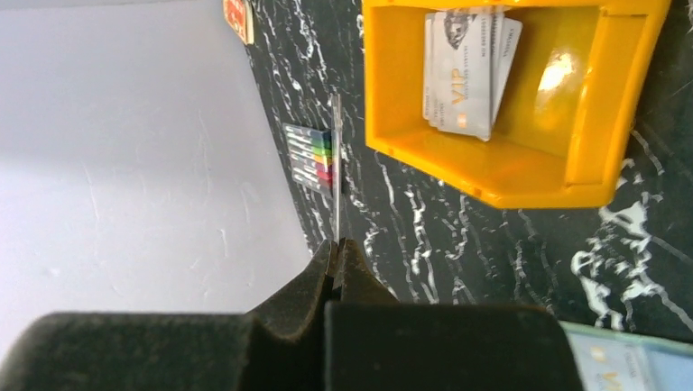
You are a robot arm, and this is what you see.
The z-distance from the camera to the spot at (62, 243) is 650 mm.
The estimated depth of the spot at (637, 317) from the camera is 257 mm.
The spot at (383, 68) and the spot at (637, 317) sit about 255 mm from each other.
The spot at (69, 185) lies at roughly 662 mm from the camera.
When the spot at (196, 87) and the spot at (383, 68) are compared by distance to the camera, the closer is the spot at (383, 68).
